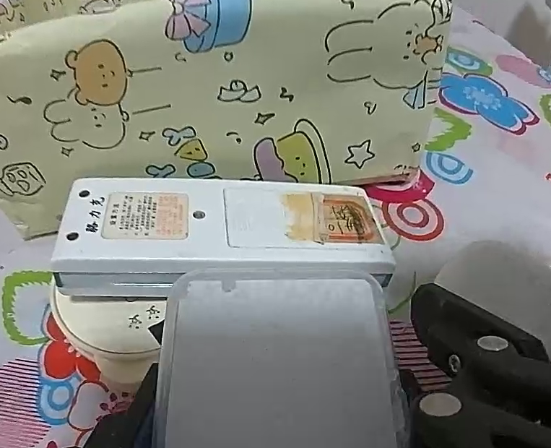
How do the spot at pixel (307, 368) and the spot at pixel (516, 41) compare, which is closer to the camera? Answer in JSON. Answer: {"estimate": "spot at pixel (307, 368)"}
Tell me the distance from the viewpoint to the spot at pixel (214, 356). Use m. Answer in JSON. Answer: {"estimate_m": 0.098}
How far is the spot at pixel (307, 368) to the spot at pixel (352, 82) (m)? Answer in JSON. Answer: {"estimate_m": 0.115}
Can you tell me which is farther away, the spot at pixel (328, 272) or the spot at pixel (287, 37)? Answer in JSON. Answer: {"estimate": "spot at pixel (287, 37)"}
